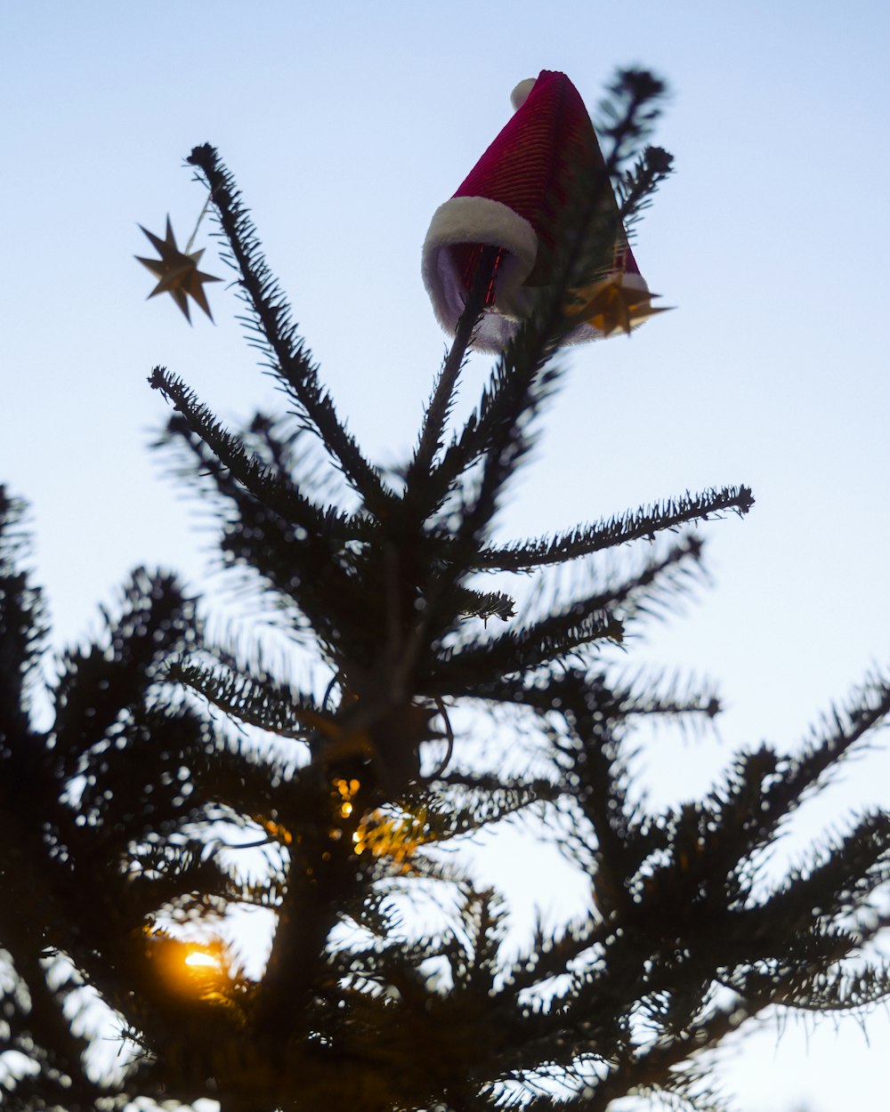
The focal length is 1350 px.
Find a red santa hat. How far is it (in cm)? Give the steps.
Location: (528, 221)
Edge pixels: (498, 350), (543, 70)
Apparent size = sqrt((543 - 498)^2 + (350 - 70)^2) = 284 px
Actual size ≈ 32.1 cm
Depth = focal length * actual size / apparent size = 1350 * 32.1 / 284 = 152.6 cm
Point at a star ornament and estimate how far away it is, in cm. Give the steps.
Location: (177, 272)
Edge pixels: (141, 223), (210, 319)
Apparent size = sqrt((210 - 141)^2 + (319 - 223)^2) = 118 px
Actual size ≈ 12.0 cm
Depth = focal length * actual size / apparent size = 1350 * 12.0 / 118 = 137.3 cm
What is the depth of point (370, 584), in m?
1.163
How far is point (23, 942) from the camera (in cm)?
105.3
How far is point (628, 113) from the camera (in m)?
0.981
